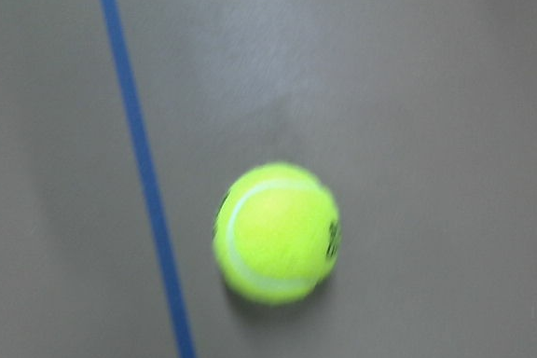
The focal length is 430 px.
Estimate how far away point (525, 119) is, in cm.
26.8
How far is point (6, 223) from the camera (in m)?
0.249
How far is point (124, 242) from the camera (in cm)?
24.8
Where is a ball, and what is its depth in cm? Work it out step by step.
Location: (277, 227)
Edge pixels: (214, 221), (339, 246)
Span in pixels = √((339 - 214)² + (246 - 221)²) = 127 px
Physical span ≈ 6.4 cm
Distance = focal length · physical span / span in pixels = 430 · 6.4 / 127 = 21.7 cm
